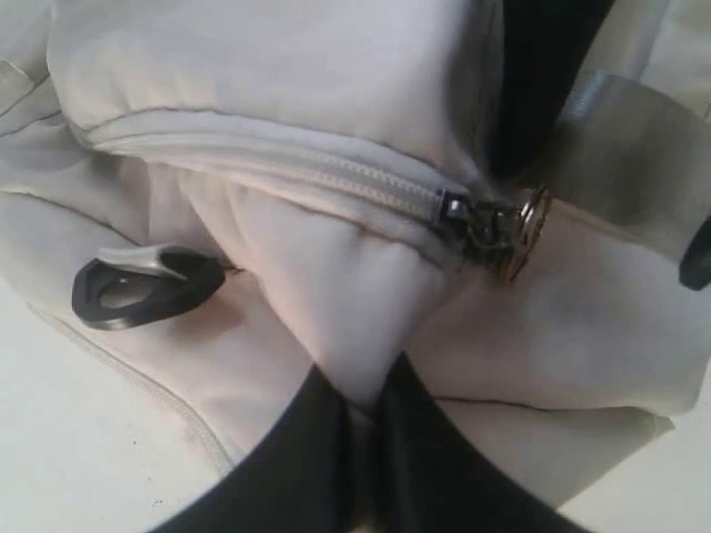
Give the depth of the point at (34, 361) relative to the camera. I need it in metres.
0.405 m

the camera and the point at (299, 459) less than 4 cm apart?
nope

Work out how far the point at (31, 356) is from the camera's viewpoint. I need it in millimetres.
407 mm

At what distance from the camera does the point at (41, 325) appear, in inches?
16.0 in

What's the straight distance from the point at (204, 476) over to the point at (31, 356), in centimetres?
16.4 cm

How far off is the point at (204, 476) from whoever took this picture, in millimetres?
357 mm

